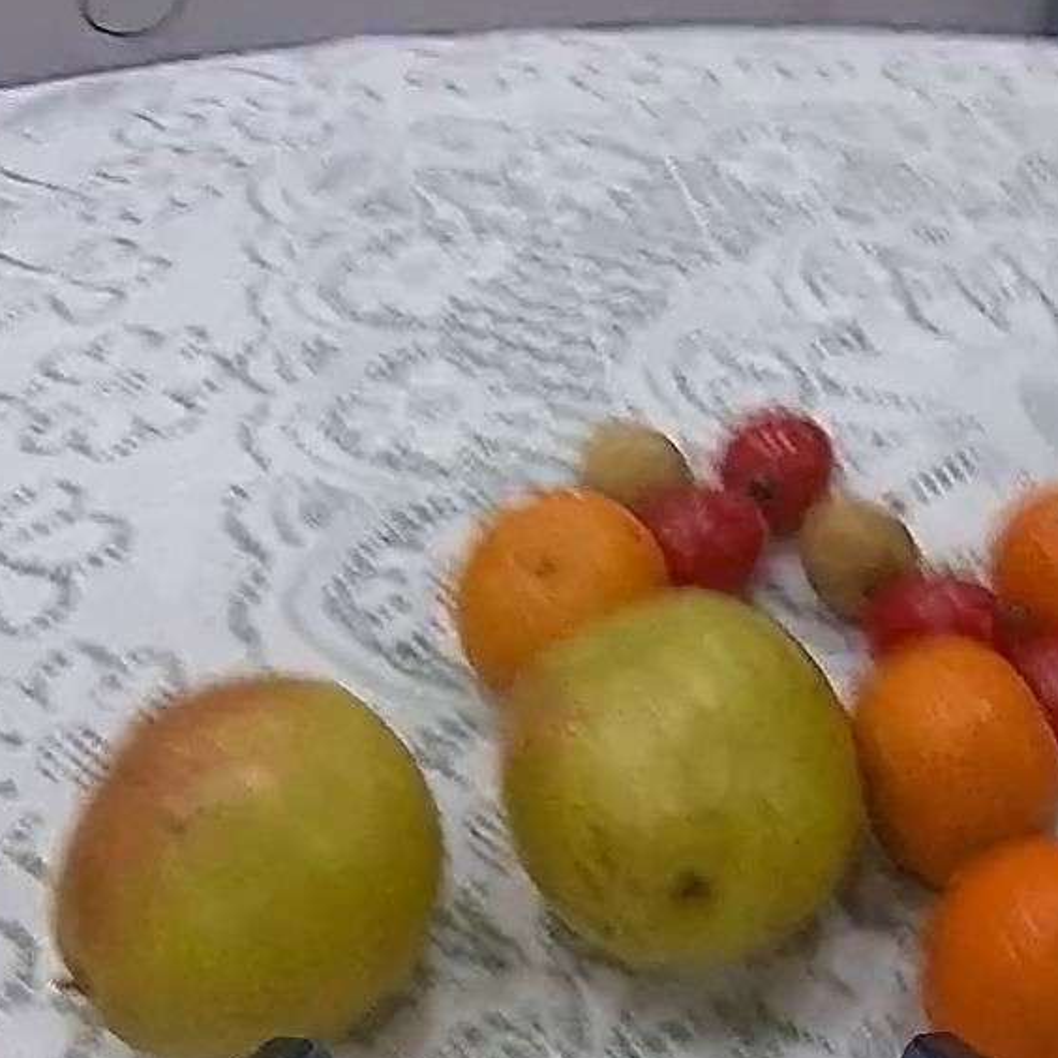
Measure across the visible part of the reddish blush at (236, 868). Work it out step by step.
Real span ≈ 6.7 cm
Edges: (50, 907), (442, 826)
Apparent span = √((442 - 50)² + (907 - 826)²) = 400 px
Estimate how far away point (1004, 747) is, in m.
0.250
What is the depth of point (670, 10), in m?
1.654
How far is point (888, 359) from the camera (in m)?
0.401
